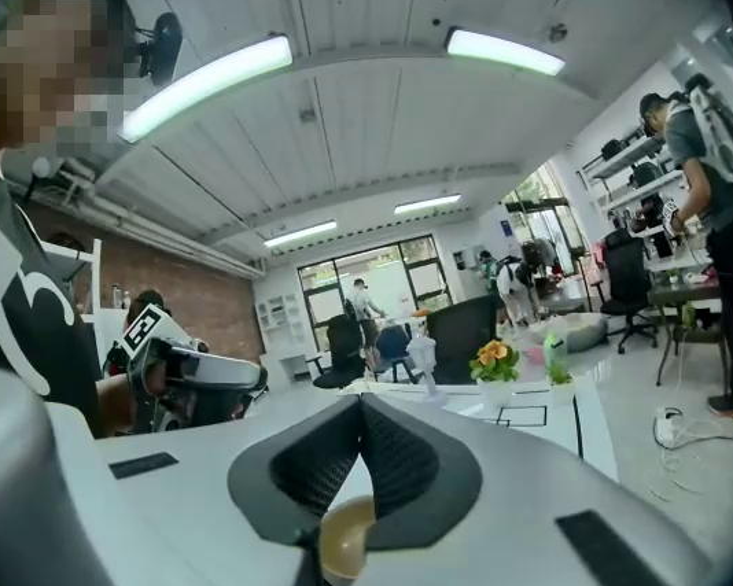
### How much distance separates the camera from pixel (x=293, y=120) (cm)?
153.5 cm

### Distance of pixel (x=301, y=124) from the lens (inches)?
63.5 in

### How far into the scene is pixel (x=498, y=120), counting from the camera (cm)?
194.2 cm

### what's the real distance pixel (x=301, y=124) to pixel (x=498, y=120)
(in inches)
94.9 in

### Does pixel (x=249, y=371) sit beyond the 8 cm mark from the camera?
yep

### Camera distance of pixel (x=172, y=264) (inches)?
87.7 in

